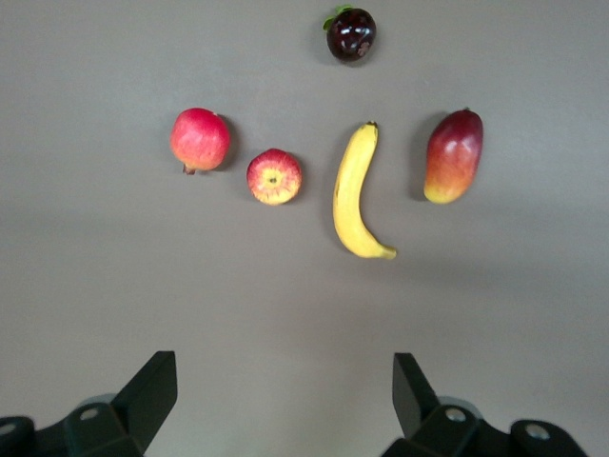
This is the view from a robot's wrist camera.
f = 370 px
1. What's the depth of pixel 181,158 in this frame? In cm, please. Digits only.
47.2
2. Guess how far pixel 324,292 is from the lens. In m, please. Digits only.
0.567
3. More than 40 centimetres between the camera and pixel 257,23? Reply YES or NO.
YES
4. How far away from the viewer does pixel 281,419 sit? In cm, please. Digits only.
62.2
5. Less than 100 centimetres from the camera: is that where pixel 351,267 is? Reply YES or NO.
YES
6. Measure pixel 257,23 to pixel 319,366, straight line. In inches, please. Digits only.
20.2
